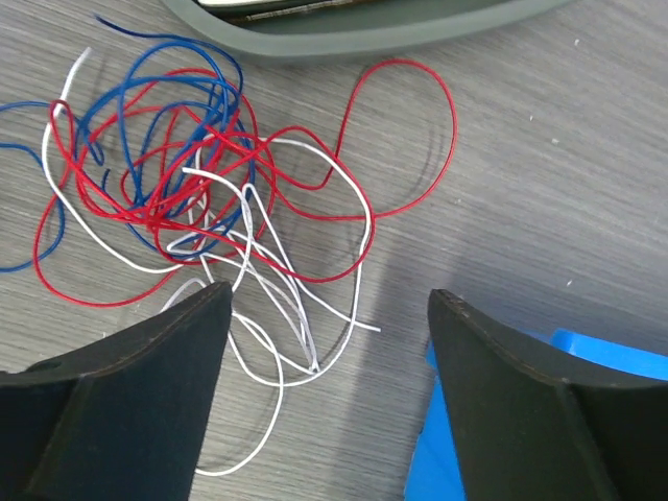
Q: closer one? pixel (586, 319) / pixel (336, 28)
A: pixel (336, 28)
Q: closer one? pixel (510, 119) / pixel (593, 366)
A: pixel (593, 366)
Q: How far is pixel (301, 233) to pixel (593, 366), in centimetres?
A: 17.1
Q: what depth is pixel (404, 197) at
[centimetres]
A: 24.0
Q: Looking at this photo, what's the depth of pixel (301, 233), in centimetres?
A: 23.2
